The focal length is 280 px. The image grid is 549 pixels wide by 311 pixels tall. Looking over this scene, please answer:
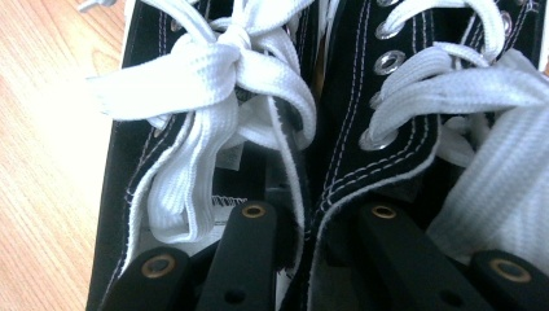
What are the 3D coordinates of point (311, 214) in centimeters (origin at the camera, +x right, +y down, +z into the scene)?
(1.1, 1.8, 8.4)

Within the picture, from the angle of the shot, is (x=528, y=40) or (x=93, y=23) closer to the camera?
(x=528, y=40)

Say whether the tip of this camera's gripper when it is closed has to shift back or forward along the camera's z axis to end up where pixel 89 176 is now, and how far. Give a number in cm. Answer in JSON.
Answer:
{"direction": "forward", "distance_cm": 3.3}

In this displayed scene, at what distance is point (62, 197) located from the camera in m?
0.14

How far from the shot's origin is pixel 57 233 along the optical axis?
14.1cm

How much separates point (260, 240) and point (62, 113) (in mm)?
146

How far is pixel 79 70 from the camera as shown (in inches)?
6.04

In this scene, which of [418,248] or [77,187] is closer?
[418,248]

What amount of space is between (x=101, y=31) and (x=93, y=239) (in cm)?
11.3

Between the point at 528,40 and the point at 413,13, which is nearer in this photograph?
the point at 413,13

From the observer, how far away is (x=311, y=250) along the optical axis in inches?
3.18

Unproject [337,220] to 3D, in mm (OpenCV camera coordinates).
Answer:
(18, 19, 80)

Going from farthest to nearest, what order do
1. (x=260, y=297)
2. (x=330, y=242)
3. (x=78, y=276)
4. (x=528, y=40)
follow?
(x=78, y=276)
(x=528, y=40)
(x=330, y=242)
(x=260, y=297)

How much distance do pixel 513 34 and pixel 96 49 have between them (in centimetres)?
19.9

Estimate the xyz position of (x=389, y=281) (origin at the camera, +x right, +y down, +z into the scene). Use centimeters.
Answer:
(2.2, 2.4, 5.4)

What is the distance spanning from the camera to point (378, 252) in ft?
0.20

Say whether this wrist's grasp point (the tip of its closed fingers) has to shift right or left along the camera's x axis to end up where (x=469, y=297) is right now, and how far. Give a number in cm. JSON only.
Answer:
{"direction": "right", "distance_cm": 2.4}

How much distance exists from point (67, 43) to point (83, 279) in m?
0.13

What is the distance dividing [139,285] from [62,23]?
17.2 cm

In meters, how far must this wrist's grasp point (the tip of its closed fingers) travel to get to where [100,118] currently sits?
0.11

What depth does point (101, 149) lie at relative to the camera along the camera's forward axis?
0.484ft

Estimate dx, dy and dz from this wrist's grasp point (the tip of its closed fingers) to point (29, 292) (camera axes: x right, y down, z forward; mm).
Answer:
(-128, 60, 25)

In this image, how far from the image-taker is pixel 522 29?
11.2cm

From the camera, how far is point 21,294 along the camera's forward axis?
0.14 m

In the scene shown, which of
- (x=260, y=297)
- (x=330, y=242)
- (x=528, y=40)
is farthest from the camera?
(x=528, y=40)

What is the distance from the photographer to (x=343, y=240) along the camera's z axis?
77 millimetres

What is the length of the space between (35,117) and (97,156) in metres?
0.04
